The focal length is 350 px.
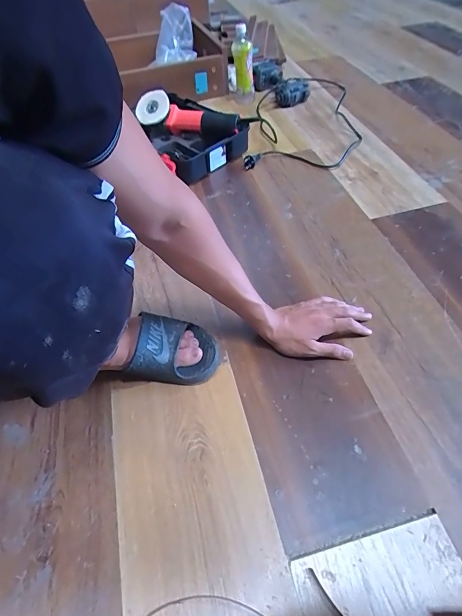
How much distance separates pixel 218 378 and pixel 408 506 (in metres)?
0.314

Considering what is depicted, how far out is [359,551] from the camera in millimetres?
429

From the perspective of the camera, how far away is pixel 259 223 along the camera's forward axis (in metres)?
0.836

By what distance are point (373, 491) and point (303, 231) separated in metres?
0.541

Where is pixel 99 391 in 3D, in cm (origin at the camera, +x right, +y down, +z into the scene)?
(-21.8, 13.9, 58.5)

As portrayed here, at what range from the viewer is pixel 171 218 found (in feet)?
1.305

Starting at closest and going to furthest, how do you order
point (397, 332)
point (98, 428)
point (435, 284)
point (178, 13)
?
1. point (98, 428)
2. point (397, 332)
3. point (435, 284)
4. point (178, 13)

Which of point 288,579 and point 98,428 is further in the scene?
point 98,428

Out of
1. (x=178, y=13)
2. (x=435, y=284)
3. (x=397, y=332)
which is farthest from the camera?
(x=178, y=13)

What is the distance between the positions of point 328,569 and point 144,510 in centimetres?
24.0

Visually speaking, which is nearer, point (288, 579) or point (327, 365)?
point (288, 579)

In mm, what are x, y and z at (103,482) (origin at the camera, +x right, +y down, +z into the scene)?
(-178, 244, 492)

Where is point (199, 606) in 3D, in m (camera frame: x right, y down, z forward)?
(-0.036, 0.345, 0.406)

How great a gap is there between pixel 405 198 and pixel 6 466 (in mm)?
950

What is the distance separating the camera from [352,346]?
1.990 feet

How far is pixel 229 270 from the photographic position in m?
0.493

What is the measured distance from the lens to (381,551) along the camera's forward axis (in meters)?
0.428

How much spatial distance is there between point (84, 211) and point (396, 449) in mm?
512

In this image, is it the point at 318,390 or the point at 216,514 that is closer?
the point at 216,514

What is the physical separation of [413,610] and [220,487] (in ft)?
0.832

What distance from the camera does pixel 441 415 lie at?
0.530m

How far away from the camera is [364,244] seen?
0.764 meters

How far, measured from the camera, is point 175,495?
476 mm
